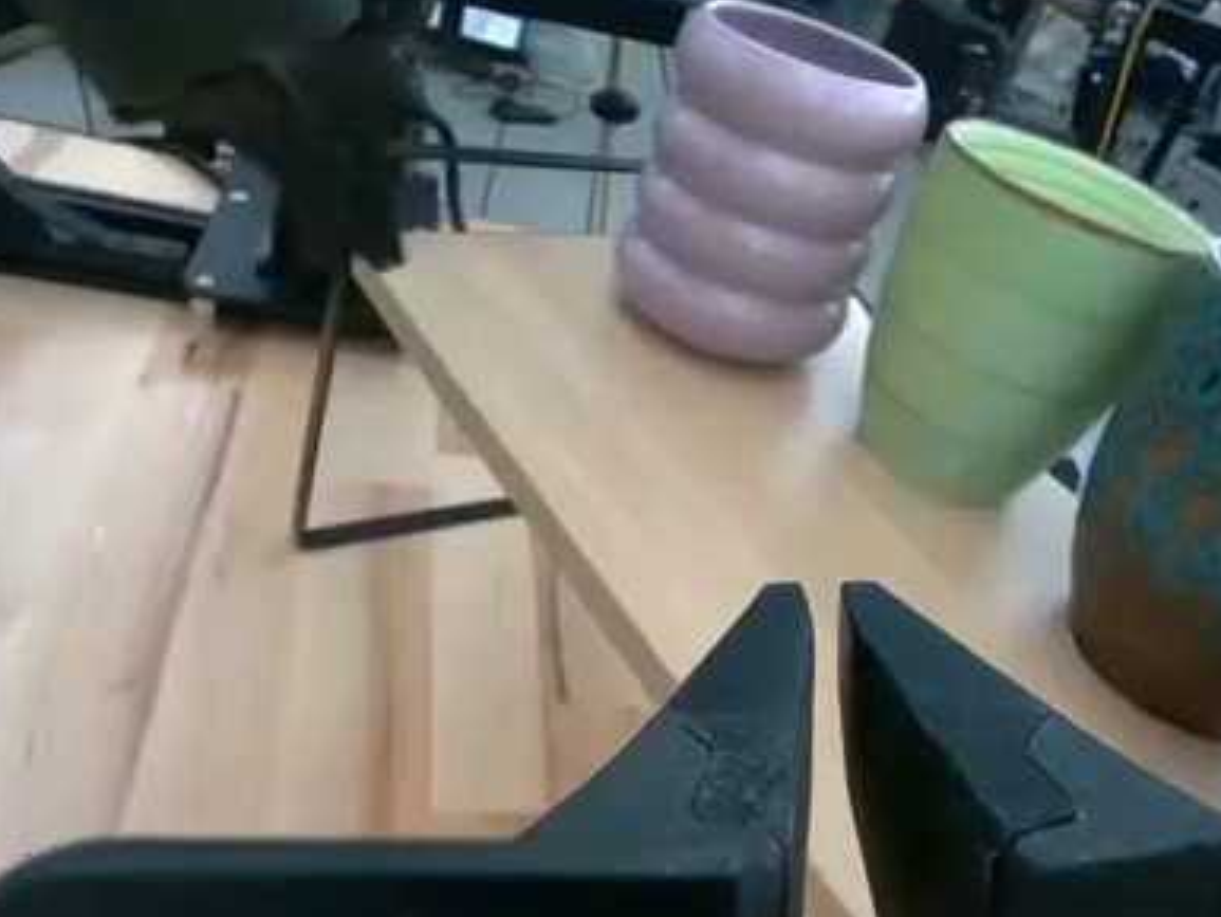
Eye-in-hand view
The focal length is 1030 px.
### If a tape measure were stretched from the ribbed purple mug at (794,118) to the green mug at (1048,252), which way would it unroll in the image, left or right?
right

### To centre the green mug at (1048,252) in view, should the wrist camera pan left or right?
right

